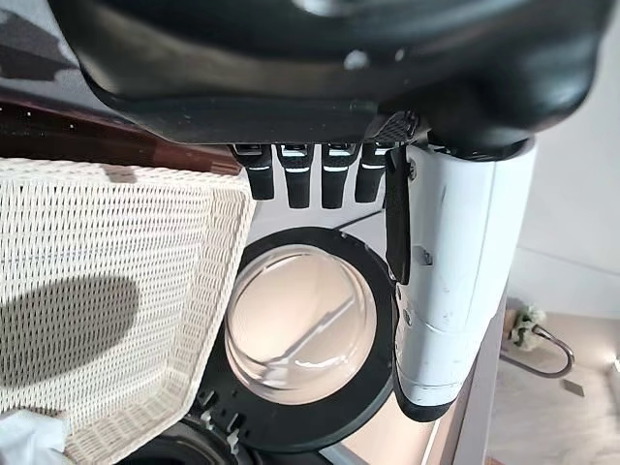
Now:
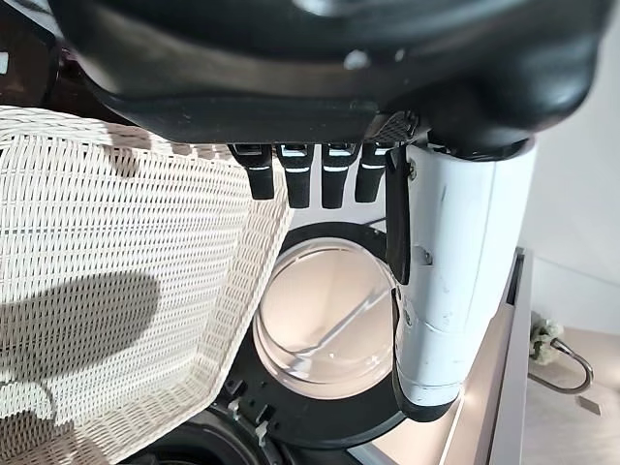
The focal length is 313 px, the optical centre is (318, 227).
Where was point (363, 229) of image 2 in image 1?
[332, 233]
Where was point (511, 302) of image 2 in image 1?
hidden
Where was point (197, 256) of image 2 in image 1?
[154, 275]
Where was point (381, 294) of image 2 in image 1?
[349, 302]
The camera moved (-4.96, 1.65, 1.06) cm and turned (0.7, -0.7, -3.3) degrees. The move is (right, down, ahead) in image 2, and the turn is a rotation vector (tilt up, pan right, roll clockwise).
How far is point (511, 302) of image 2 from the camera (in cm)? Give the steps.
In image 1: hidden, so can't triangulate
Depth ~ 74.7 cm
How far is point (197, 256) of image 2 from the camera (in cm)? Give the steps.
In image 1: (154, 275)
Lens distortion: small
Without the rotation = (154, 275) rotated by (-0.7, 0.7, 3.3) degrees = (156, 269)
Shift in x = 156 - 197 = -41 px
Pixels from centre = 156 - 318 = -162 px
Depth = (focal length * move right - pixels from centre * move ahead) / shift = (313 * (-4.96) - (-162) * 1.06) / (-41) = (-1552.48 - (-171.72)) / (-41) = -1380.76 / (-41) = 33.7 cm
